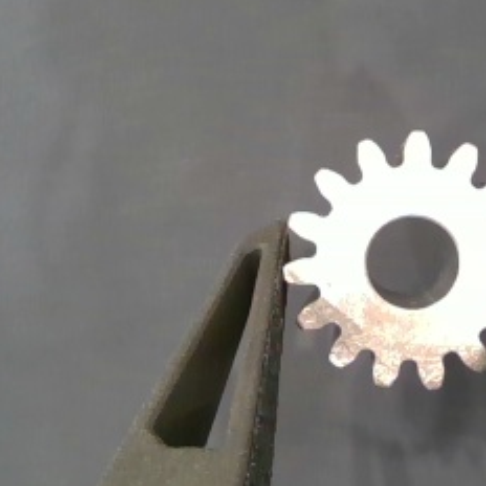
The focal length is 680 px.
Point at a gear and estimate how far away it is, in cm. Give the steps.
Pixel: (401, 191)
Endpoints: (408, 358), (419, 132)
Apparent span = √((419 - 408)² + (358 - 132)²) = 226 px
Actual span ≈ 3.7 cm
Distance = focal length × actual span / apparent span = 680 × 3.7 / 226 = 11.1 cm
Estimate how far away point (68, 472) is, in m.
0.202
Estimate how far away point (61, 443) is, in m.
0.202
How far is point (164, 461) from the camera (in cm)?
7.4
